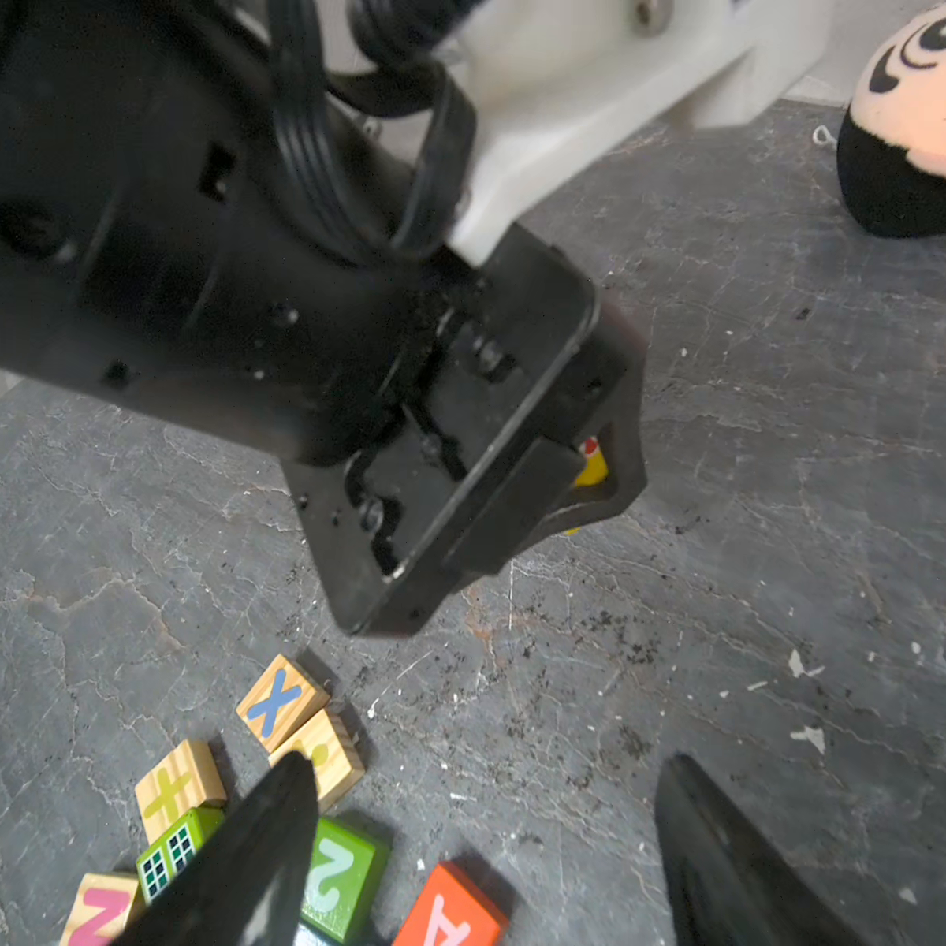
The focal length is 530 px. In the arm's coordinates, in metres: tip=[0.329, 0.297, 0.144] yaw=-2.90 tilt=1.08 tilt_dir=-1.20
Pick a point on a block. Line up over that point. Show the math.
Block: at (452, 910)
Where the gripper would land: (577, 823)
Gap right in the picture ≈ -0.043 m
Gap up in the picture ≈ -0.025 m
Picture right, in the arm's axes = (cos(yaw), sin(yaw)) = (cos(-2.90), sin(-2.90)) = (-0.971, -0.239)
Picture up, in the arm's axes = (-sin(yaw), cos(yaw)) = (0.239, -0.971)
Move = gap right × picture right + gap up × picture up = -0.043 × (-0.971, -0.239) + (-0.025) × (0.239, -0.971) = (0.036, 0.035) m
New position = tip + move = (0.329, 0.297) + (0.036, 0.035) = (0.365, 0.332) m
Distance to move = √(0.036² + 0.035²) = 0.050 m
Lined up already (within 0.02 m)? 0.050 ≥ 0.02, so no
